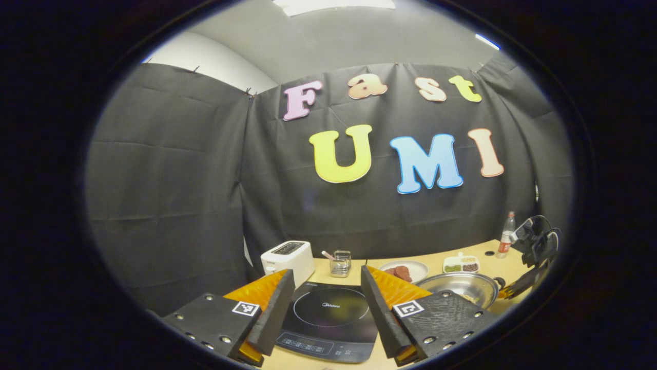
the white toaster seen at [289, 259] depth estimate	0.520 meters.
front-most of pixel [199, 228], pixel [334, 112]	Pixel [199, 228].
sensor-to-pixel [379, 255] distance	0.800 meters.
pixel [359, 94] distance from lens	0.874 meters.
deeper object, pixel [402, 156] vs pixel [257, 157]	Pixel [257, 157].
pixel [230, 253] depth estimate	0.808 meters.
